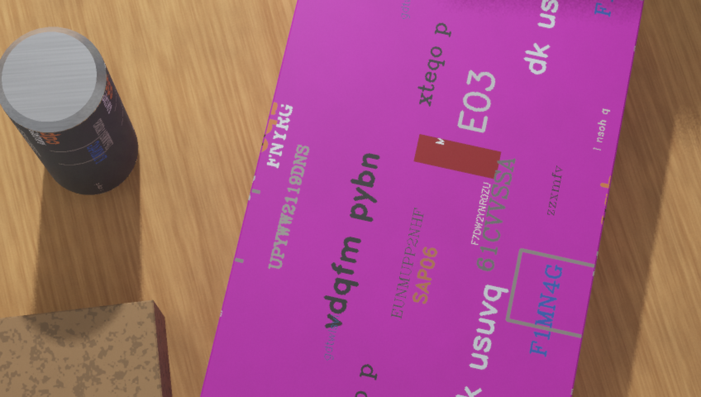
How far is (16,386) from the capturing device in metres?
0.716

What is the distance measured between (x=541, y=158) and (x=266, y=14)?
0.617ft

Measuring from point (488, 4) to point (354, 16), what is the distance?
74 mm

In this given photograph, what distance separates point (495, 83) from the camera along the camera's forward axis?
0.762m

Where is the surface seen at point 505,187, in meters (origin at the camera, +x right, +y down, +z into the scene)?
(0.082, -0.006, 0.749)

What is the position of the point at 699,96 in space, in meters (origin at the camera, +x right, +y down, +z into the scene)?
(0.202, -0.059, 0.822)

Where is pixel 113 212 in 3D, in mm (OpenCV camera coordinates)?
(-133, 8, 798)

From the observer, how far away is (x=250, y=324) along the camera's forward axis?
2.391ft

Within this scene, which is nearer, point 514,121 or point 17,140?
point 514,121

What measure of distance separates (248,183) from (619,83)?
21.3 centimetres

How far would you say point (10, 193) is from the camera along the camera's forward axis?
79.9 centimetres

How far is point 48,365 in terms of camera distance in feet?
2.358

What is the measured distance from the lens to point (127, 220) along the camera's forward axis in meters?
0.797

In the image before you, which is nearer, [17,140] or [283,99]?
[283,99]

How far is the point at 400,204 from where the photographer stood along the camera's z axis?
2.445 ft

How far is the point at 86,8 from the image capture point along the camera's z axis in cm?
82.6

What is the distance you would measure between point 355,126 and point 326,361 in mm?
126

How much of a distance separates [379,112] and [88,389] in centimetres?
20.8

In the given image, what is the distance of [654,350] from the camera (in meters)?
0.787

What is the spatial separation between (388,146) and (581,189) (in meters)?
0.104
